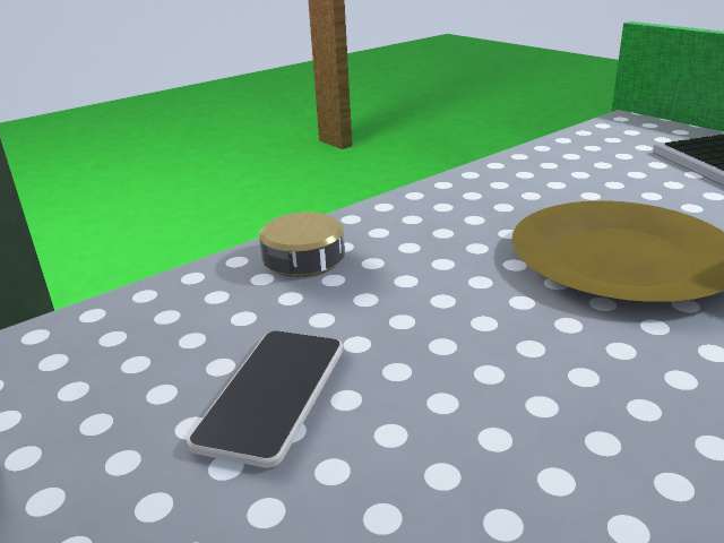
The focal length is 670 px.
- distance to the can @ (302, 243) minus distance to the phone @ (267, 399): 15.8 centimetres.
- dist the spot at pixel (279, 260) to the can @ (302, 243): 2.8 centimetres.
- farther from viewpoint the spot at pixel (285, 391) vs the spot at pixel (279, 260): The spot at pixel (279, 260).
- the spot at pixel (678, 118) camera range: 103.1 centimetres.
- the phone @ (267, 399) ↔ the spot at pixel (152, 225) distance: 249.4 centimetres.
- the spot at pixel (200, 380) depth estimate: 51.9 centimetres.
